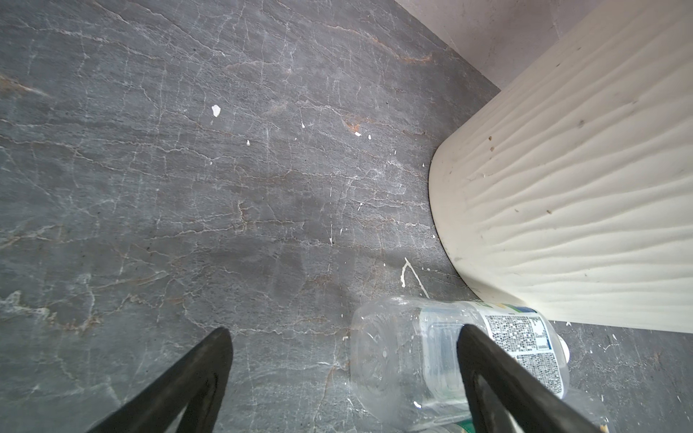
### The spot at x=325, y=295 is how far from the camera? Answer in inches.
around 7.2 in

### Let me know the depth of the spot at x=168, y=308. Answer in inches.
around 5.6 in

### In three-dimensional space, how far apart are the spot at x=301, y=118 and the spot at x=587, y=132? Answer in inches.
around 8.1 in

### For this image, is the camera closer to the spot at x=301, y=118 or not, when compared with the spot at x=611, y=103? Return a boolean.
false

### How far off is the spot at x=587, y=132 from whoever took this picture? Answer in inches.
around 5.6 in

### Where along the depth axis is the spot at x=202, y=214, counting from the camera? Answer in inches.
around 6.5 in

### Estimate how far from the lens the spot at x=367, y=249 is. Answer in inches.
around 8.4 in

